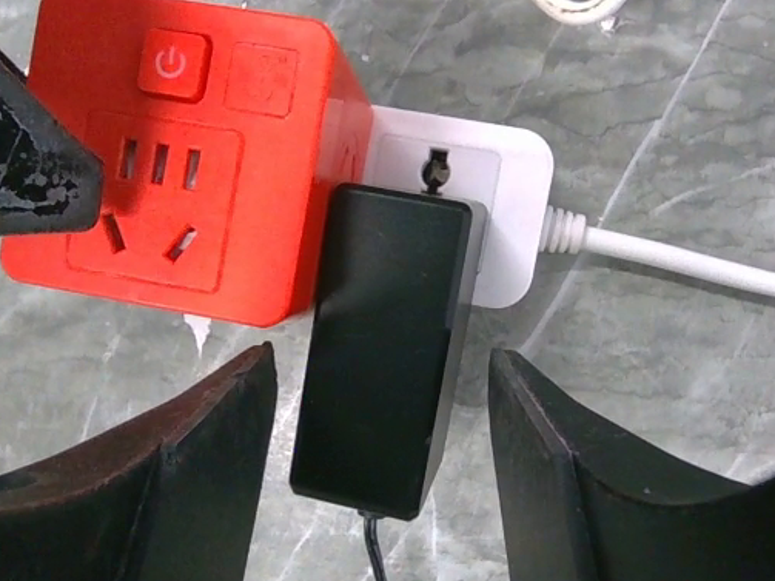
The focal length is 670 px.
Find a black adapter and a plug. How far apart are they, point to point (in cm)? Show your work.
Black adapter: pixel (402, 238), depth ≈ 13.9 cm
Plug: pixel (207, 94), depth ≈ 12.5 cm
Gap in the image plane ≈ 4.5 cm
Depth gap = 13.9 − 12.5 = 1.4 cm
Straight-line distance = √(gap in the image plane² + depth gap²) = √(4.5² + 1.4²) = 4.7 cm
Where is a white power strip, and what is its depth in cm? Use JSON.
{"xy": [503, 161], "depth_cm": 17.8}
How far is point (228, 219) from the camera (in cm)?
12.6
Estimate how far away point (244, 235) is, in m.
0.12
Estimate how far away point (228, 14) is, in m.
0.12
